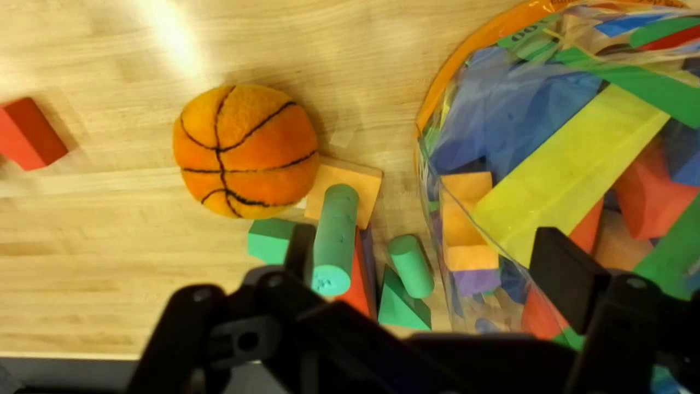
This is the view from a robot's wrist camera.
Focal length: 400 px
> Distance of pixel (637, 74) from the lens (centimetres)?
~19.3 centimetres.
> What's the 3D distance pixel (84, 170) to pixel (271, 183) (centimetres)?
~30.1 centimetres.
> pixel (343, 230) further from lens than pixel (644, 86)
Yes.
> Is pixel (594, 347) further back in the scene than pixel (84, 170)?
No.
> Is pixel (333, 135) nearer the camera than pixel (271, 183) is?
No.
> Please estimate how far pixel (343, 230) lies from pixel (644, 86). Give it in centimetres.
~25.1 centimetres.
